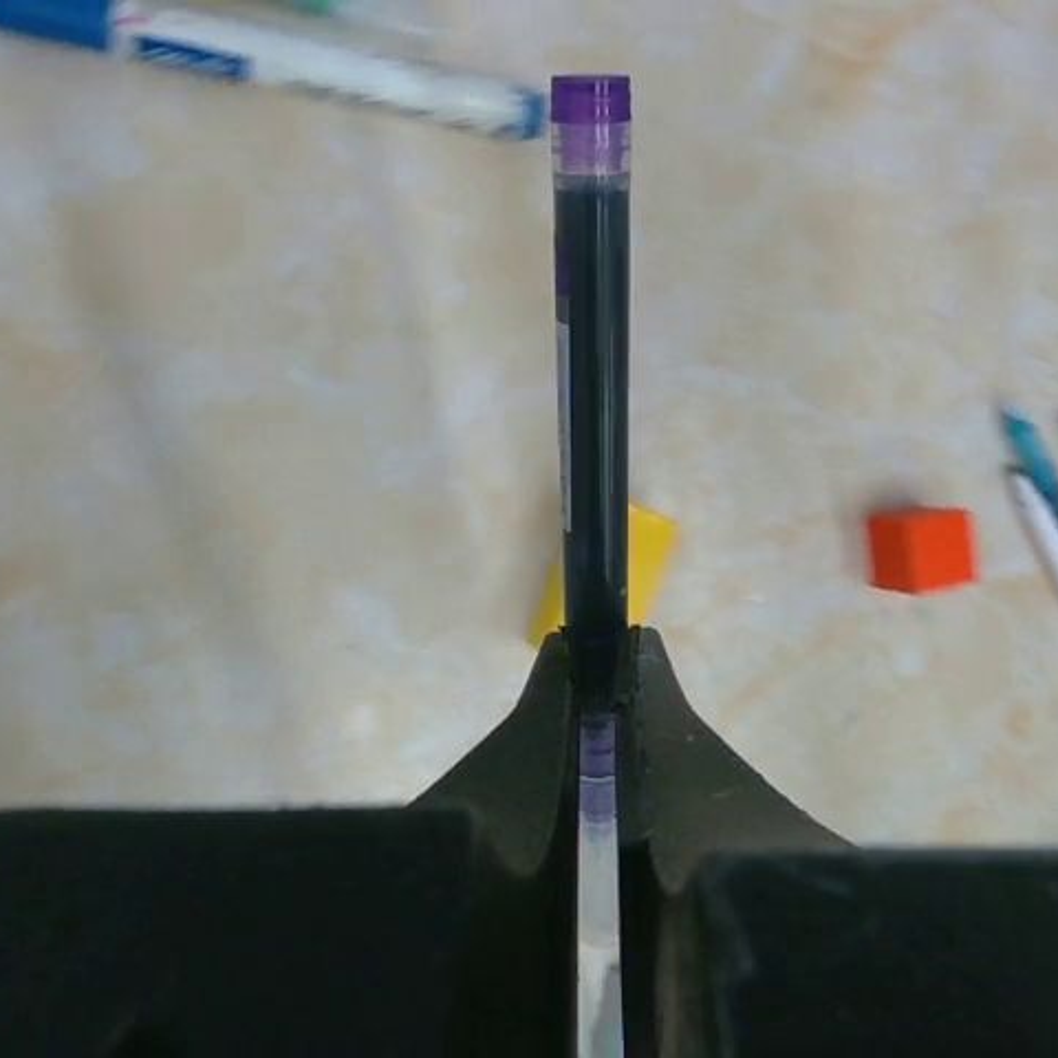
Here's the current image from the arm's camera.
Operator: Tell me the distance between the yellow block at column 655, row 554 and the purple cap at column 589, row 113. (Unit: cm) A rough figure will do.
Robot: around 18 centimetres
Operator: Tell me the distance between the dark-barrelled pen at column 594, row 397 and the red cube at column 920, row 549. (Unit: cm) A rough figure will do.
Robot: around 21 centimetres
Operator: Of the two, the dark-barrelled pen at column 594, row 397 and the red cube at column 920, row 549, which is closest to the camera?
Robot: the dark-barrelled pen
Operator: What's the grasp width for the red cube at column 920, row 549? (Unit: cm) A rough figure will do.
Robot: around 4 centimetres
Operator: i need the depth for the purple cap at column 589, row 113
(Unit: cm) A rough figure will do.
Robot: around 10 centimetres
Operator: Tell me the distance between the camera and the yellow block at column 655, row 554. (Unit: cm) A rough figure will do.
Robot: around 28 centimetres
